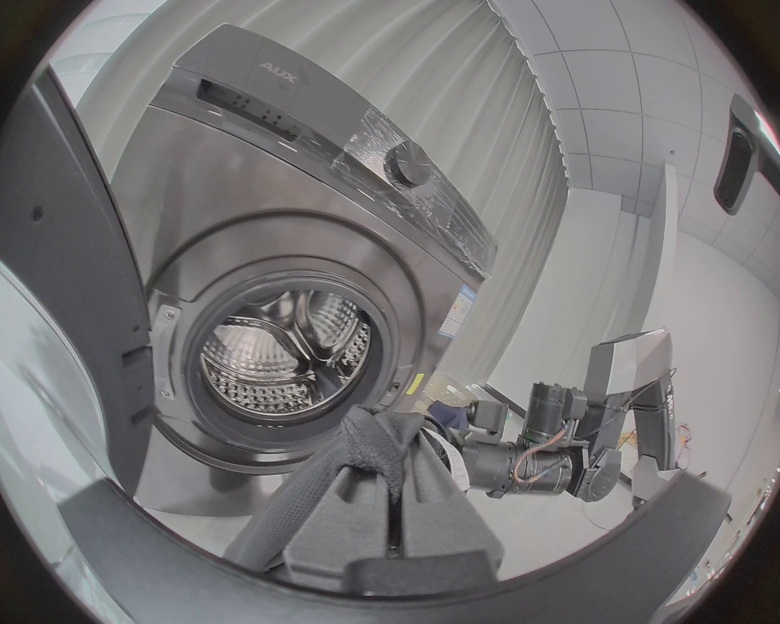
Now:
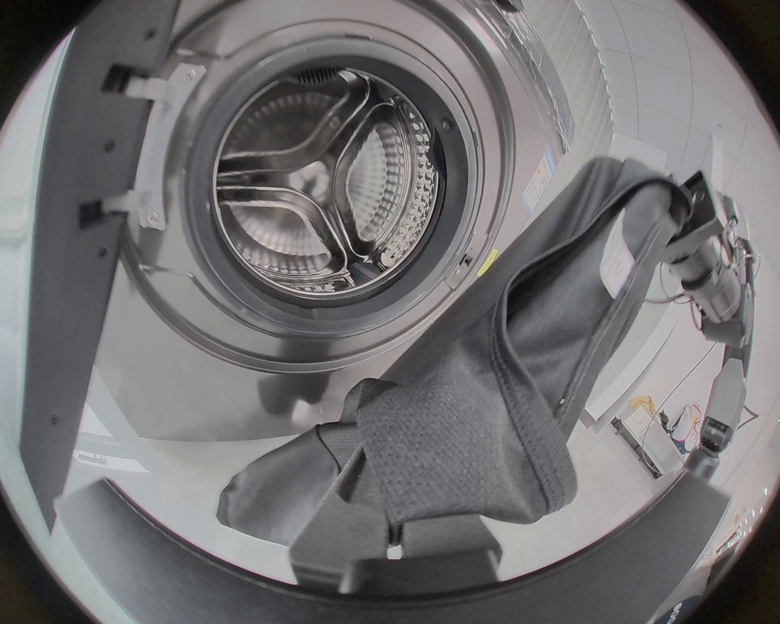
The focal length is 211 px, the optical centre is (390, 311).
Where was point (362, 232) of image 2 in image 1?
[323, 341]
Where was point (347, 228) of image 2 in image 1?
[310, 340]
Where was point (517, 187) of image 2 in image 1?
[433, 328]
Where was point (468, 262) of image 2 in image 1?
[397, 387]
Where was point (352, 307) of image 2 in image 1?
[307, 425]
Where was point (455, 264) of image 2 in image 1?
[384, 392]
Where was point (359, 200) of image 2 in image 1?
[318, 317]
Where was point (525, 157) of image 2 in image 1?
[438, 305]
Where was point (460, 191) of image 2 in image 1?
[379, 347]
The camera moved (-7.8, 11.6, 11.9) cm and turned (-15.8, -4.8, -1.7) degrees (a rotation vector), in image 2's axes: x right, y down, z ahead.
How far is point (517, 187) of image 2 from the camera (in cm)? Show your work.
Match in image 1: (433, 328)
Lens distortion: too large to triangulate
Depth ≈ 26.1 cm
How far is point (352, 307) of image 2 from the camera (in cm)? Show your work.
Match in image 1: (307, 425)
Lens distortion: too large to triangulate
Depth ≈ 31.0 cm
